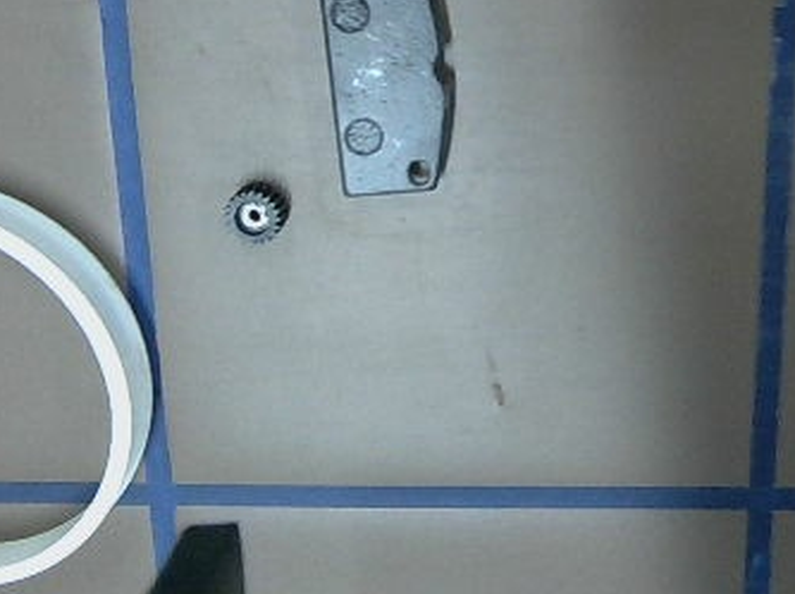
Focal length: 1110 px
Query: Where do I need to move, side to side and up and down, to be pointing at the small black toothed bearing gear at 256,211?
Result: That's 101 mm left and 4 mm up.
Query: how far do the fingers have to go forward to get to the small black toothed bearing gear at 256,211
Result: 252 mm from the fingertips.
